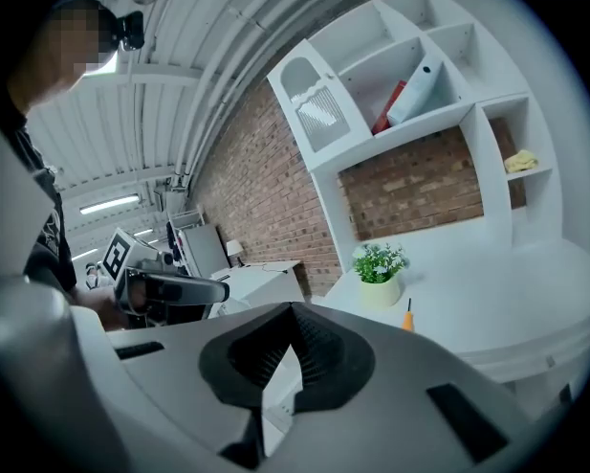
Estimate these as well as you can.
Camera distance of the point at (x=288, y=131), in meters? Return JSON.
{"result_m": 0.951}

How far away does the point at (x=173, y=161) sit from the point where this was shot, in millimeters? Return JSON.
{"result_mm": 2043}

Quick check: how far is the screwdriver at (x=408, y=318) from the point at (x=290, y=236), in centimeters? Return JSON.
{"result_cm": 106.8}

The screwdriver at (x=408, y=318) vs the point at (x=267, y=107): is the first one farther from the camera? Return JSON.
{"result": false}

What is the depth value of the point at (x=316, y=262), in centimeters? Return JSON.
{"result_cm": 116.8}

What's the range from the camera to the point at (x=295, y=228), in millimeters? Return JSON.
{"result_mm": 1205}

